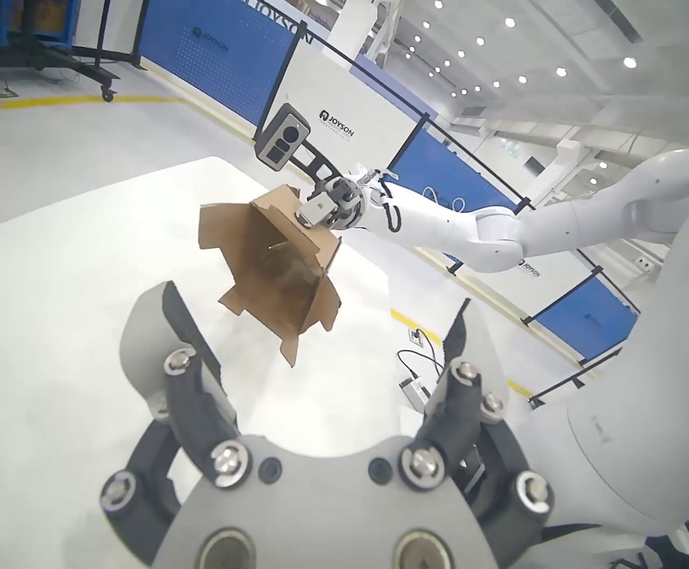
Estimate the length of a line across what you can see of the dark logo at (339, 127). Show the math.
Real size ≈ 40.0 cm
Edges: (320, 113), (351, 136)
Size in the image = √((351 - 320)² + (136 - 113)²) = 39 px
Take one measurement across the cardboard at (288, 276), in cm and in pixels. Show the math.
Real size ≈ 12.5 cm
Edges: (216, 203), (333, 322)
Size in the image = √((333 - 216)² + (322 - 203)²) = 167 px
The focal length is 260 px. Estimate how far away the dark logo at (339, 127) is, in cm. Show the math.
Depth = focal length × real size / size in the image = 260 × 40.0 / 39 = 266.7 cm
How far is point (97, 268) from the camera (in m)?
0.299
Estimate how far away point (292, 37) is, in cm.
227.3
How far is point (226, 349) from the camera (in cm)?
33.0
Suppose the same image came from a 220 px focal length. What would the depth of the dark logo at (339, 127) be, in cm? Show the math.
Depth = focal length × real size / size in the image = 220 × 40.0 / 39 = 225.6 cm
